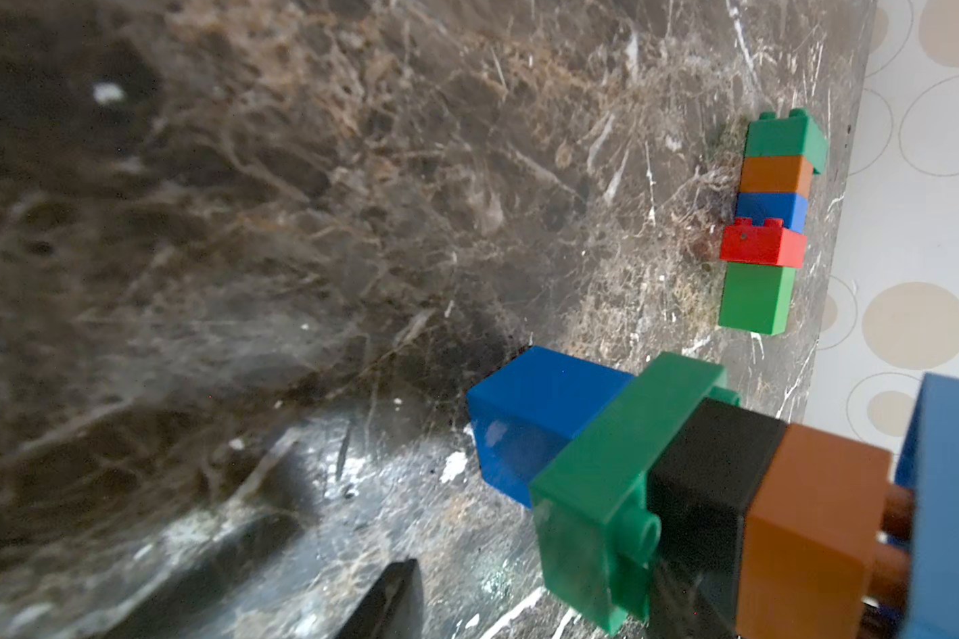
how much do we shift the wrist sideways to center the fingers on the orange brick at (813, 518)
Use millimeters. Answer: Right 51 mm.
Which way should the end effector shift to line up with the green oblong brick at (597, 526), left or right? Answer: Right.
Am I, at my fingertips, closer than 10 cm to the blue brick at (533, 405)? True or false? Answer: True.
